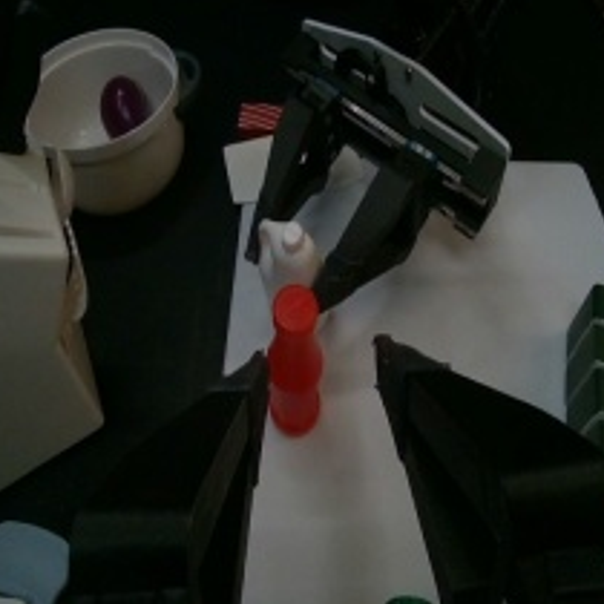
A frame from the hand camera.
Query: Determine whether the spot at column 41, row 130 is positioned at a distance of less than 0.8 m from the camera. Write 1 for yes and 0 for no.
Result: 1
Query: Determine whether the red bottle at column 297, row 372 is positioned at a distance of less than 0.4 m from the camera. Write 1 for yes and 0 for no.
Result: 1
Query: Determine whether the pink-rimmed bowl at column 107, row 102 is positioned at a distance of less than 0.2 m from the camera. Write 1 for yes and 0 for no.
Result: 0
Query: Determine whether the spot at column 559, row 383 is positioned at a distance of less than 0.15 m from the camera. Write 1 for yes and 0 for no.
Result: 0
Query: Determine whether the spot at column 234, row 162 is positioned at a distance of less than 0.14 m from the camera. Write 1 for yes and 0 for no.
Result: 0
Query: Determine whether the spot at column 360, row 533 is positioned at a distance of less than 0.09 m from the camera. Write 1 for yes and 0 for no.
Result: 0
